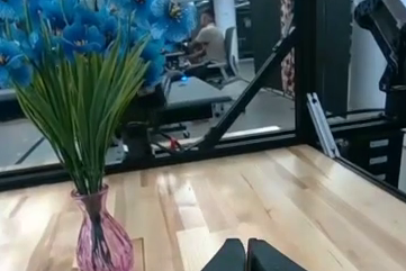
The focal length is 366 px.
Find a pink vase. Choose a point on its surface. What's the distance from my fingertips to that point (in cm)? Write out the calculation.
Where the fingertips would meet: at (245, 253), depth ~ 11.0 cm
Pink vase: at (105, 249), depth ~ 37.4 cm
Forward = object depth - fingertip depth = 37.4 - 11.0 = 26.4 cm
Right of the fingertips ~ -12.0 cm
Down from the fingertips ~ 4.2 cm
Total distance = sqrt(forward**2 + right**2 + down**2) = sqrt(26.4**2 + (-12.0)**2 + 4.2**2) = 29.3 cm
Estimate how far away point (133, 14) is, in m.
0.256
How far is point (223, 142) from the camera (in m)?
0.800
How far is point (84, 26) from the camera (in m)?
0.252
